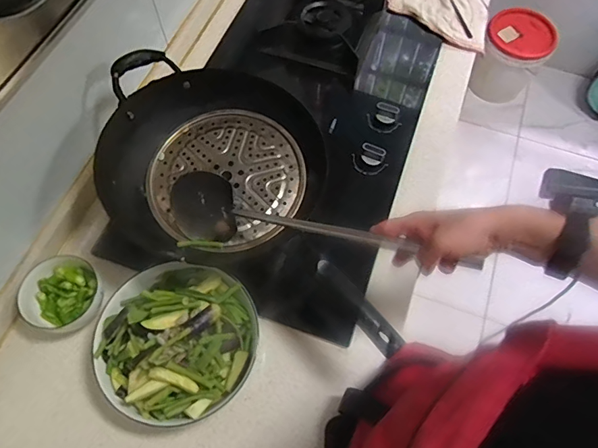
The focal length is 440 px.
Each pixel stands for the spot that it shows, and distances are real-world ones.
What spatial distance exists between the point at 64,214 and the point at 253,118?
34.3 centimetres

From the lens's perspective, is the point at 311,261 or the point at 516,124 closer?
the point at 311,261

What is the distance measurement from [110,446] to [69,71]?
54.3 centimetres

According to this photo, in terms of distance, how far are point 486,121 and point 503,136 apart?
0.273 feet

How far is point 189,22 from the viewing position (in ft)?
2.823

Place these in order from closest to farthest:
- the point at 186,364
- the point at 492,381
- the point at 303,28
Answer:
the point at 492,381, the point at 186,364, the point at 303,28

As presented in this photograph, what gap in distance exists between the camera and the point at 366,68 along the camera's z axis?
225.0 cm

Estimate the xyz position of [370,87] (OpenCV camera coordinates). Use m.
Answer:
(0.373, -0.716, 2.281)

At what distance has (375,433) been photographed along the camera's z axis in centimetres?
37.5

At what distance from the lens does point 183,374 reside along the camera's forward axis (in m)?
0.546

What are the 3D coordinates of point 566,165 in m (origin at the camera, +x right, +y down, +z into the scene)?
(0.937, -0.204, 1.525)

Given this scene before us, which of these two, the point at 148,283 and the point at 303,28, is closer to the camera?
the point at 148,283

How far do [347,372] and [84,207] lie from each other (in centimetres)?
50.2

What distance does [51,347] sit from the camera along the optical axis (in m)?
0.646

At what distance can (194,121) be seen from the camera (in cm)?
70.6

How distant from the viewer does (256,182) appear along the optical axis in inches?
26.30

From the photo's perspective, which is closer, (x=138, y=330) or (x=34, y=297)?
(x=138, y=330)

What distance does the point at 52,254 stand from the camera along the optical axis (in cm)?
68.9

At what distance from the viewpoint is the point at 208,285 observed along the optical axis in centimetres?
61.8

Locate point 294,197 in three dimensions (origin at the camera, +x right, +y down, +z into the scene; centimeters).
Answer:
(-0.7, -4.1, 66.2)

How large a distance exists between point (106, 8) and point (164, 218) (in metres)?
0.327

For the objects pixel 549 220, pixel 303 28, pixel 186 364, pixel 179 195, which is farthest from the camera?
pixel 303 28

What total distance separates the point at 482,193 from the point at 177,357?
1.341m
